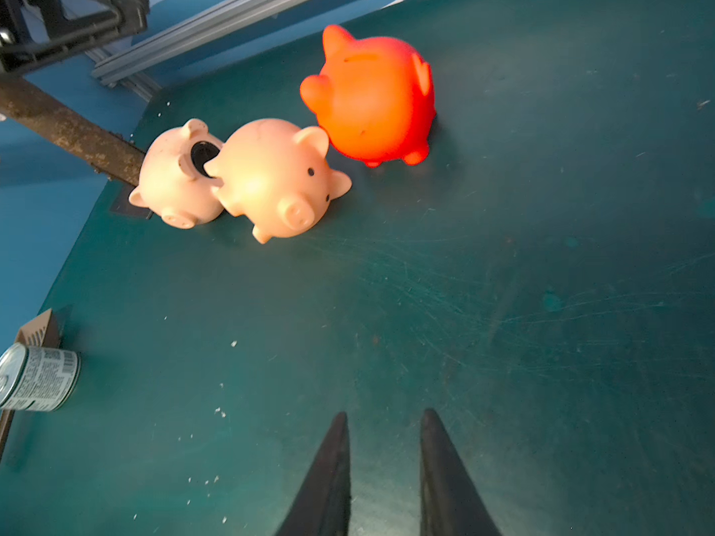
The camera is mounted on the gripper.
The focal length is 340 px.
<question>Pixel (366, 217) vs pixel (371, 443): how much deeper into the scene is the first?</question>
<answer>approx. 8.0 centimetres</answer>
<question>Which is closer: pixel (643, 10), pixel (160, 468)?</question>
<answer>pixel (643, 10)</answer>
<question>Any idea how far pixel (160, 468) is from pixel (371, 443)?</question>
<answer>approx. 23.8 centimetres</answer>
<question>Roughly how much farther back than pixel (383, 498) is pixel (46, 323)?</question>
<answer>approx. 30.9 centimetres</answer>
